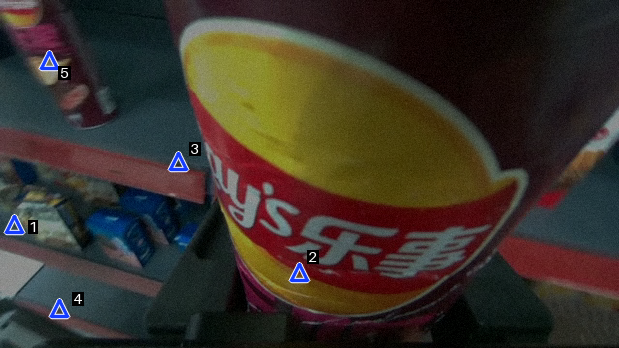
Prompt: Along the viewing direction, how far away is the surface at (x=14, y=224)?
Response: 771 millimetres

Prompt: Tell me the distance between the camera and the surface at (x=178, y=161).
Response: 415 millimetres

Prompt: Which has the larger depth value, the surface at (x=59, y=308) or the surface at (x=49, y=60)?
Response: the surface at (x=59, y=308)

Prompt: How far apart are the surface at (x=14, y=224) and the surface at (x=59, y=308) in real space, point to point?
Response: 446 millimetres

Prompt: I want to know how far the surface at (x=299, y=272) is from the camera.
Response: 63 millimetres

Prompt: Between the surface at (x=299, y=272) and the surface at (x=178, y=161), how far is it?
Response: 392 millimetres

